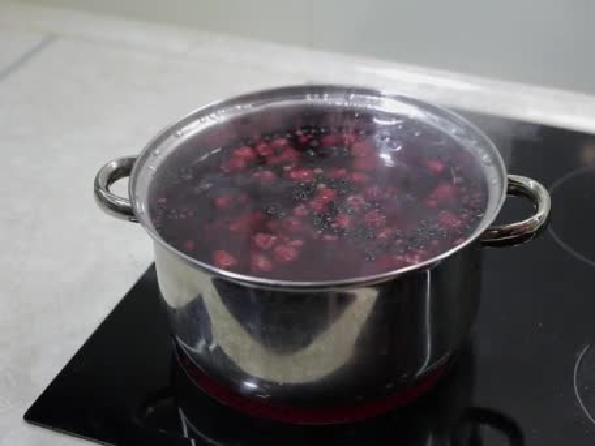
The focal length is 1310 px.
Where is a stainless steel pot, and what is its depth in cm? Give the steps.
Location: (317, 313)
Opposite edges: (98, 200), (478, 294)
Size in the image = sqrt((478 - 98)**2 + (294 - 200)**2) = 391 px
Physical size ~ 24.7 cm
Distance from the camera = focal length * physical size / size in the image = 1310 * 24.7 / 391 = 82.8 cm
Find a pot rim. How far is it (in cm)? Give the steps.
Location: (316, 90)
Opposite edges: (128, 187), (506, 176)
Size in the image = sqrt((506 - 128)**2 + (187 - 176)**2) = 378 px
Physical size ~ 26.3 cm
Distance from the camera = focal length * physical size / size in the image = 1310 * 26.3 / 378 = 91.1 cm
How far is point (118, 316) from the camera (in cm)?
95.7
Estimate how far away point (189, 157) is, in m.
0.919
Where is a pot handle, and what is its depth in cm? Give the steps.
Location: (525, 224)
Opposite edges: (499, 245), (540, 184)
Size in the image = sqrt((540 - 499)**2 + (245 - 184)**2) = 73 px
Physical size ~ 4.9 cm
Distance from the camera = focal length * physical size / size in the image = 1310 * 4.9 / 73 = 87.9 cm
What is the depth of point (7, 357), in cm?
92.0
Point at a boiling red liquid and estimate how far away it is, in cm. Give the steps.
Location: (321, 204)
Opposite edges: (152, 214), (486, 193)
Size in the image = sqrt((486 - 152)**2 + (214 - 193)**2) = 335 px
Physical size ~ 23.1 cm
Distance from the camera = focal length * physical size / size in the image = 1310 * 23.1 / 335 = 90.3 cm
